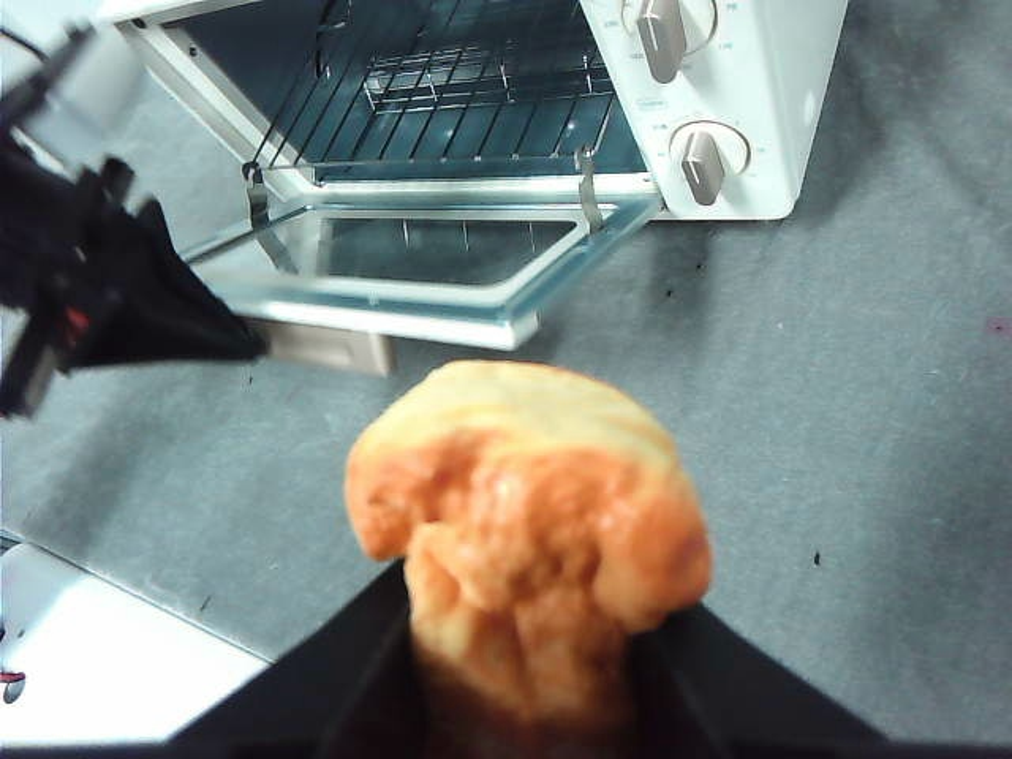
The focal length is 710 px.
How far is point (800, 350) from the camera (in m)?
0.352
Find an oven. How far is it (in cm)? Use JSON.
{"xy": [743, 127], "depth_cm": 31.2}
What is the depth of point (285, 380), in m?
0.499
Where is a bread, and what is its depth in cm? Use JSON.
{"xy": [530, 505], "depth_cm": 8.0}
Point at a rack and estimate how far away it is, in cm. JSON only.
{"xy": [457, 87], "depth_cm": 54.2}
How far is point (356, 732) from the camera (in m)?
0.073
